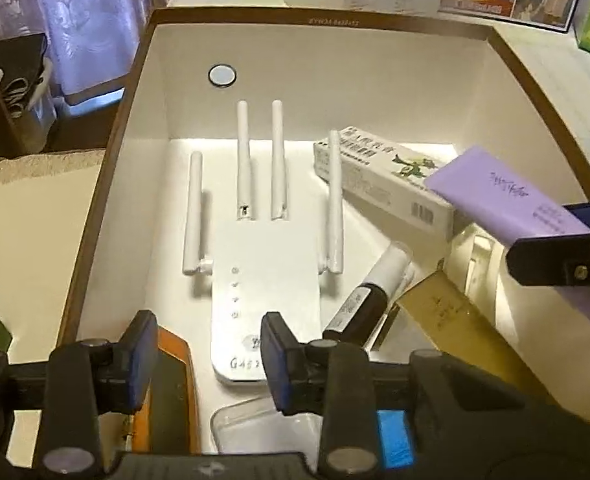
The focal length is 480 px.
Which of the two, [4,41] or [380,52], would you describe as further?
[4,41]

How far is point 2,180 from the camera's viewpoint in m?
0.707

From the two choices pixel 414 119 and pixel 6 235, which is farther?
pixel 6 235

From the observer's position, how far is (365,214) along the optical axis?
0.341 meters

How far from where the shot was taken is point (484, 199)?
198mm

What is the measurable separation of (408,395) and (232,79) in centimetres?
28.6

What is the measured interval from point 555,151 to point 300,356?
217 mm

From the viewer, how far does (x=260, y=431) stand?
0.797 feet

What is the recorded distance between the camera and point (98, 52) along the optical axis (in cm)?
143.1

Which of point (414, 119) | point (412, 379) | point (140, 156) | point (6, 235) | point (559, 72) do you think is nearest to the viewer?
point (412, 379)

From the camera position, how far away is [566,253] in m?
0.159

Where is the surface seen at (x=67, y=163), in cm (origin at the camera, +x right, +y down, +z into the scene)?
(-38.0, -12.6, 74.2)

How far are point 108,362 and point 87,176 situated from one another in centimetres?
70.2

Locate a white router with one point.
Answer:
[265, 259]

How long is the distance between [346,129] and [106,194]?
0.755ft

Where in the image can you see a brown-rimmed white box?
[155,104]

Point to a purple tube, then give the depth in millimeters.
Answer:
[498,194], 198 millimeters

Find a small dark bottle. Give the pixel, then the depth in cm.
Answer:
(368, 298), 27.4 cm

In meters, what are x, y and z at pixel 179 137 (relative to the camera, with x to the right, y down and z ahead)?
(-0.091, -0.081, 0.370)

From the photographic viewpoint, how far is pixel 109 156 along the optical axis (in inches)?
8.17

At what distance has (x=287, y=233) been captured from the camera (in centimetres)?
26.4
